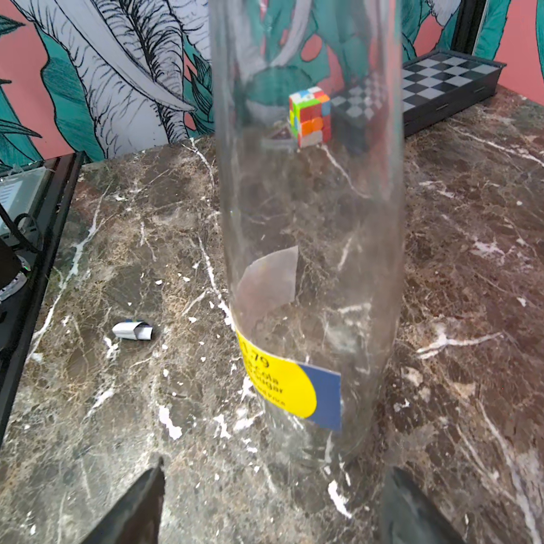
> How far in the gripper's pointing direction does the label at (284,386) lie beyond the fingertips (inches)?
2.0 inches or so.
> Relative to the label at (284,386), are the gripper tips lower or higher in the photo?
The gripper tips are lower in the photo.
